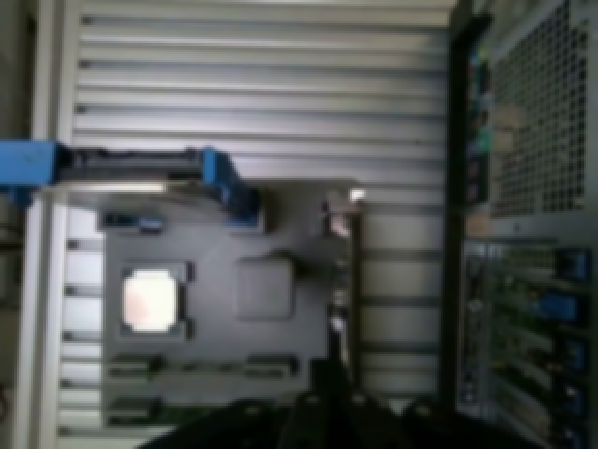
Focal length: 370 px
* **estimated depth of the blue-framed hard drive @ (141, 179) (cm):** 16.3
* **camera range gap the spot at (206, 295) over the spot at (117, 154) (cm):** 14.6
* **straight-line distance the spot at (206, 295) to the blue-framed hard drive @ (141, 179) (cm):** 16.6
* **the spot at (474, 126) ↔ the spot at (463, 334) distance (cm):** 16.6
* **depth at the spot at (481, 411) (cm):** 29.3
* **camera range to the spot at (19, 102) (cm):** 106.6
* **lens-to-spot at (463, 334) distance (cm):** 29.5
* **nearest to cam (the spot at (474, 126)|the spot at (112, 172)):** spot at (112, 172)
